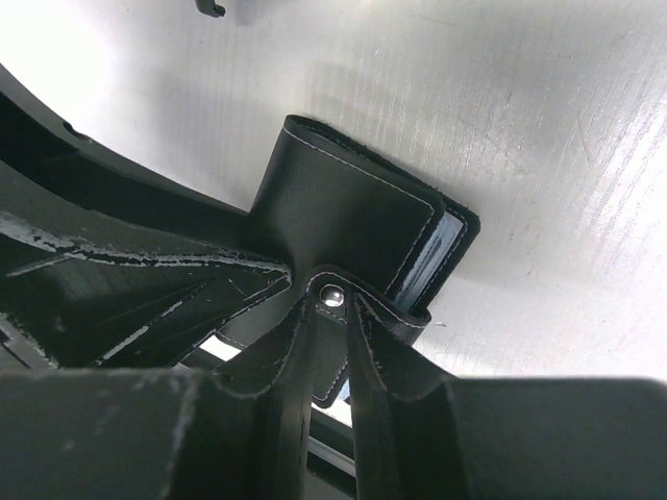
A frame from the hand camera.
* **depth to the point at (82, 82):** 22 cm
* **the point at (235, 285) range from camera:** 16 cm
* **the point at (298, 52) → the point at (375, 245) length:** 8 cm
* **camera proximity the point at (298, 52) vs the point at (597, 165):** The point at (597, 165)
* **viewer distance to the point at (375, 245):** 16 cm
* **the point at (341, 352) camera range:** 18 cm
